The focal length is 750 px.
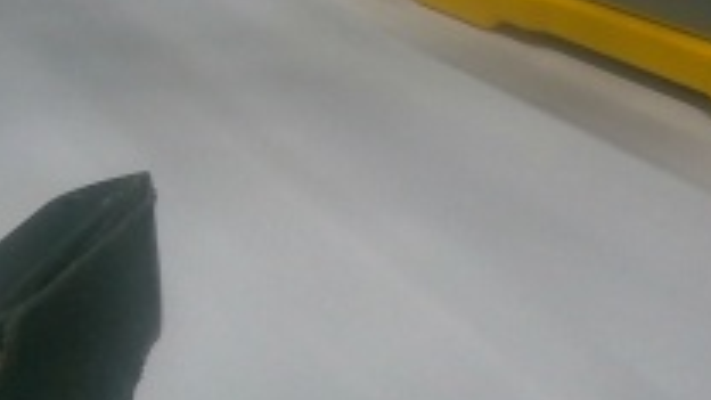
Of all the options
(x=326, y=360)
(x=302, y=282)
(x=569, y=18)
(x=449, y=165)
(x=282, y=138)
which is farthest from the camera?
(x=569, y=18)

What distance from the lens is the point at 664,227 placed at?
0.727 feet

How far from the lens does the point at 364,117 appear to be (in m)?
0.287

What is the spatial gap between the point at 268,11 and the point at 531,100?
0.516 feet

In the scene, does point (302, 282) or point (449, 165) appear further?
point (449, 165)

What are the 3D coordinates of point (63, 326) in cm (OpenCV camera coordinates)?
(-2.7, 1.2, 7.1)

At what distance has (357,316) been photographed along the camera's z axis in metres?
0.202

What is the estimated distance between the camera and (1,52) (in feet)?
1.191

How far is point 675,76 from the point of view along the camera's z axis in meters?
0.274

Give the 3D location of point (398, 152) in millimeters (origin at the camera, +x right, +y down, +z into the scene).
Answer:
(16, -17, 266)

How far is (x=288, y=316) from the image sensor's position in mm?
205

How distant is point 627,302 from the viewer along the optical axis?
0.649ft

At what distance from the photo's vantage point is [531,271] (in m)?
0.211

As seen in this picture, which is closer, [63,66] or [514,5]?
[514,5]

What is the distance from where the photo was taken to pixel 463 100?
0.957 feet

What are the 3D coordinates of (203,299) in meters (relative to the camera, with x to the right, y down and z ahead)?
(-0.042, 0.028, 0.213)

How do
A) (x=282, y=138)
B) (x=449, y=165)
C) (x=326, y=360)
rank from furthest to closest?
(x=282, y=138), (x=449, y=165), (x=326, y=360)

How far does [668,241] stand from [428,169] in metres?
0.081

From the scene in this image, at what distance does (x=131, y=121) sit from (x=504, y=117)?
14.7 centimetres

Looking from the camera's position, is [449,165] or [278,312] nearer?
[278,312]

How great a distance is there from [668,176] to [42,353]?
219mm

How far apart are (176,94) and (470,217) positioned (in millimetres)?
146

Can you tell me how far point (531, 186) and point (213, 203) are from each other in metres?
0.105
